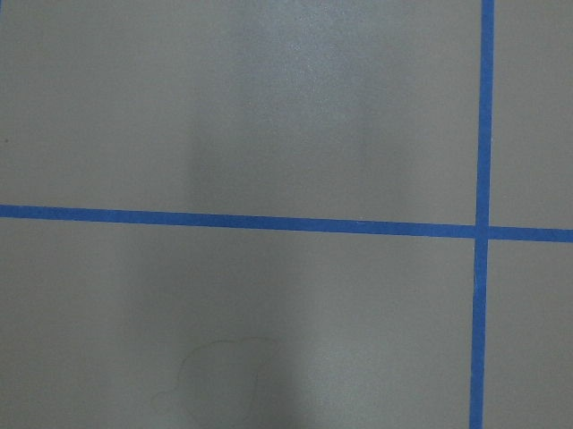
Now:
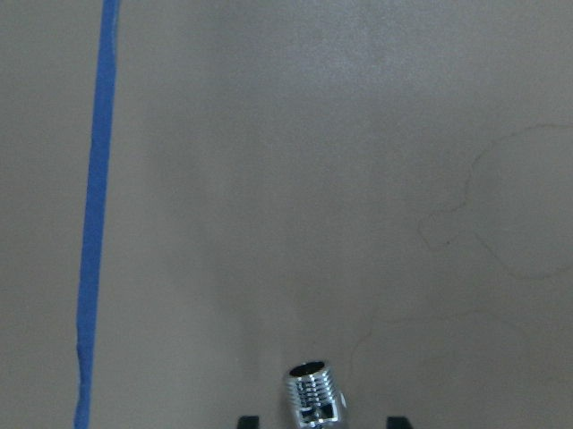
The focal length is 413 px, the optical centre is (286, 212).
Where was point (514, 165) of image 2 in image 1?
[206, 363]
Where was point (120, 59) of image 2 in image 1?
out of view
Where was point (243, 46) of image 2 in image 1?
[50, 291]
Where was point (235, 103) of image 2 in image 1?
[45, 325]
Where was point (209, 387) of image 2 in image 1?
out of view
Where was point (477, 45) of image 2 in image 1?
[184, 292]
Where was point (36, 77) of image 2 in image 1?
out of view
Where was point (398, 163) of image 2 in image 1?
[140, 362]
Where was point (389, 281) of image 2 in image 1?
out of view
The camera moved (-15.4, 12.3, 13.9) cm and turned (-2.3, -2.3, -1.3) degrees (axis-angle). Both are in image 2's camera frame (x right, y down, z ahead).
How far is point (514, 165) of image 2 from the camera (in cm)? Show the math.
In image 1: (206, 363)
Lens distortion: small
Corrected for the turn = (206, 363) rotated by (2.3, 2.3, 1.3) degrees = (221, 342)
Parallax in x = 221 - 514 = -293 px
Pixels from centre = 221 - 286 = -65 px
Depth = (focal length * move right - pixels from centre * move ahead) / parallax = (413 * (-15.4) - (-65) * 13.9) / (-293) = (-6360.2 - (-903.5)) / (-293) = -5456.7 / (-293) = 18.6 cm
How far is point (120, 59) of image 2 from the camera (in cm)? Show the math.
In image 1: out of view, so can't triangulate
Depth by eye ~ 20.0 cm
